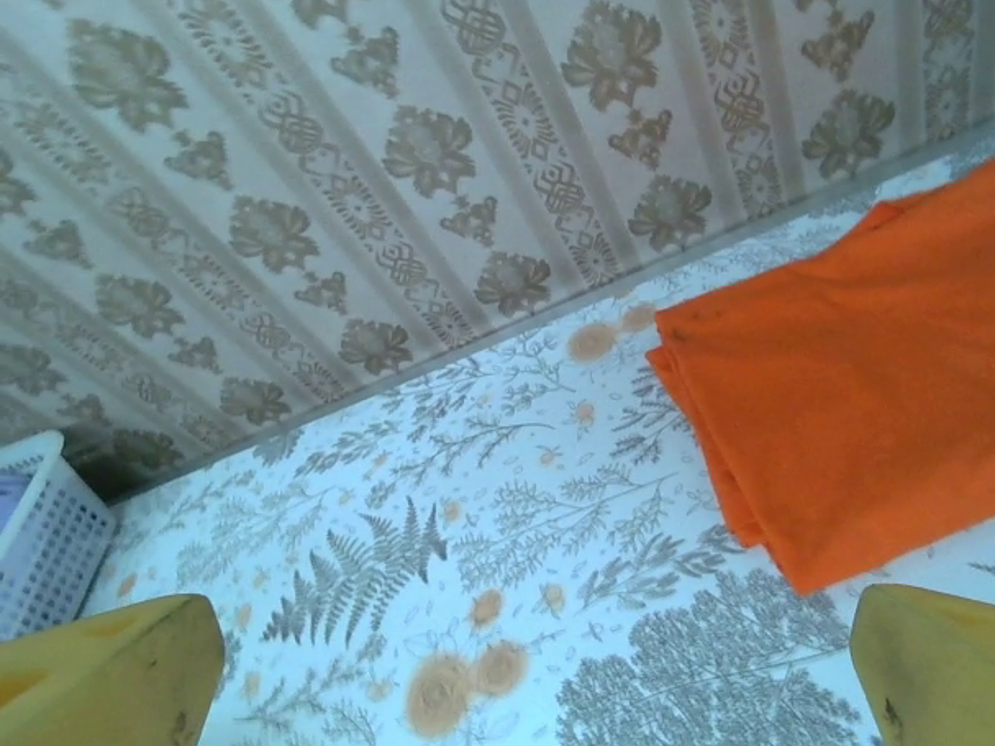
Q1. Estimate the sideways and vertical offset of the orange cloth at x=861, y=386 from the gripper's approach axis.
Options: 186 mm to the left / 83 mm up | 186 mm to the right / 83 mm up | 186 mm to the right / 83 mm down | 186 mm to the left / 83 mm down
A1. 186 mm to the right / 83 mm down

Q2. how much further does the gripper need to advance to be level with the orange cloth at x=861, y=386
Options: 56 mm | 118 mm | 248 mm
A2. 248 mm

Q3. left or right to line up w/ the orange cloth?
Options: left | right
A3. right

